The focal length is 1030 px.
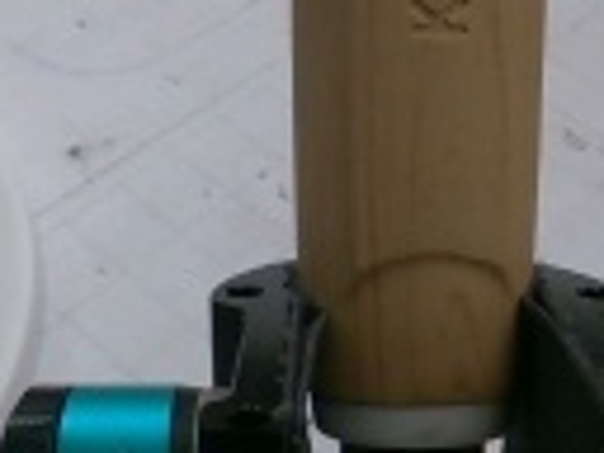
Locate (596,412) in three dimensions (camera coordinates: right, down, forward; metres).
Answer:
(0.023, 0.015, 0.079)

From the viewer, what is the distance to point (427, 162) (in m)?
0.096

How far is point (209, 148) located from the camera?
295 millimetres

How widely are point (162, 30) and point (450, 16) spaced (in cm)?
24.7

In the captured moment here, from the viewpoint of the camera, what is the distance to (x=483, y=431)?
103 millimetres

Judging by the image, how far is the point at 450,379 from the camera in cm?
10.1

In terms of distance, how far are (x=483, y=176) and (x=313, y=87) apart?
0.059 ft

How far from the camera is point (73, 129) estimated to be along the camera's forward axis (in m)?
0.297

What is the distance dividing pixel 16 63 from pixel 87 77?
2.2 cm

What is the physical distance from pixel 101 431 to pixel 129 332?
6.84 inches

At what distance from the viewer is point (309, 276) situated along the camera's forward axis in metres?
0.102

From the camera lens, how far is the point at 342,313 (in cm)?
10.0

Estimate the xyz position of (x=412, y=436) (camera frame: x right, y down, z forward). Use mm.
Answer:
(11, 21, 101)

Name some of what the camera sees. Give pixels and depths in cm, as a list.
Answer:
- wooden handle [412, 40]: 9.3 cm

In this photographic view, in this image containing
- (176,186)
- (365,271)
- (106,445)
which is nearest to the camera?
(106,445)

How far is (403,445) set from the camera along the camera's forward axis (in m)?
0.101

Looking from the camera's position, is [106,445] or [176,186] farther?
[176,186]
